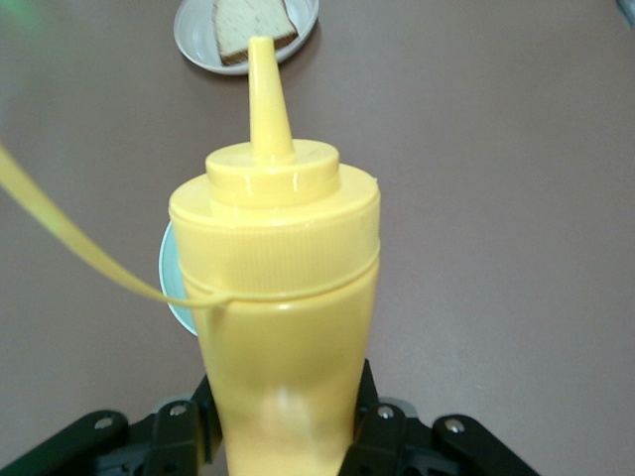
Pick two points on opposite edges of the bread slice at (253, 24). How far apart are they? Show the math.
Actual size: about 10.1 cm
Opposite edges: (215, 34), (287, 16)
Size in pixels = sqrt((287 - 215)^2 + (34 - 16)^2) = 74 px
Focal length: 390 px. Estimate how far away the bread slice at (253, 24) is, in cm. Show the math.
Distance = focal length * actual size / size in pixels = 390 * 10.1 / 74 = 53.2 cm
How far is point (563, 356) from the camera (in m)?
0.33
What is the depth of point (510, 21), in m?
0.47
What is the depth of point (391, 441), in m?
0.10
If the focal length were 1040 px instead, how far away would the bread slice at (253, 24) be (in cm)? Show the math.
Distance = focal length * actual size / size in pixels = 1040 * 10.1 / 74 = 141.9 cm
